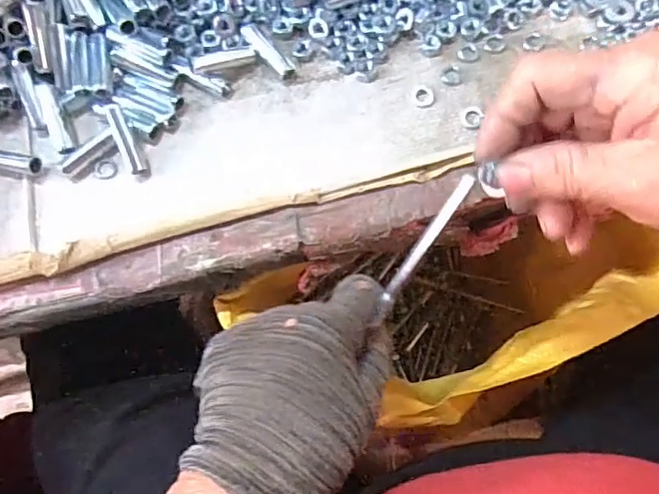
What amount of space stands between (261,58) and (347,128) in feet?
0.243

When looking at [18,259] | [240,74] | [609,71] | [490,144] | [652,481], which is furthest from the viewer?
[240,74]

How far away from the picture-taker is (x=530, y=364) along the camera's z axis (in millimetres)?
366

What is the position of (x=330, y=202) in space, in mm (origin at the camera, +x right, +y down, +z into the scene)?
(1, -27, 343)

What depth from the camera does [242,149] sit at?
35.6 centimetres

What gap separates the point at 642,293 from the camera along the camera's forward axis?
40.9cm

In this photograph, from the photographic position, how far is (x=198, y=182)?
35.2 centimetres

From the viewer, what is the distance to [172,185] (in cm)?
35.3

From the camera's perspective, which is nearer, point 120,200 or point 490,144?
point 490,144

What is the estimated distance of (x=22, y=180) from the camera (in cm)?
35.8

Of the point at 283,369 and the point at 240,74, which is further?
the point at 240,74

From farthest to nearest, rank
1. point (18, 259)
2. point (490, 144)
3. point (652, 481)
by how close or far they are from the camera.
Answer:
point (18, 259) → point (652, 481) → point (490, 144)

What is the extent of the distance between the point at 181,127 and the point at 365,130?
4.65 inches

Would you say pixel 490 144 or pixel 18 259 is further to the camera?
pixel 18 259

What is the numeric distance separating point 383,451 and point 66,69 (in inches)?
14.05

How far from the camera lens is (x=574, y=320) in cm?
38.2

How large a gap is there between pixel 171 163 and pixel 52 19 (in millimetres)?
117

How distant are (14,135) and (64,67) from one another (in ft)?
0.179

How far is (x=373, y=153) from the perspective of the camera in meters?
0.346

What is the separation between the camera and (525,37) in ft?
1.175

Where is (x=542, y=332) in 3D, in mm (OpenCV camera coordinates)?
(145, 58, 381)

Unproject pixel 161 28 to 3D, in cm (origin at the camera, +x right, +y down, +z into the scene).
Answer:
(-10.8, -14.0, 36.1)

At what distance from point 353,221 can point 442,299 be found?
348mm
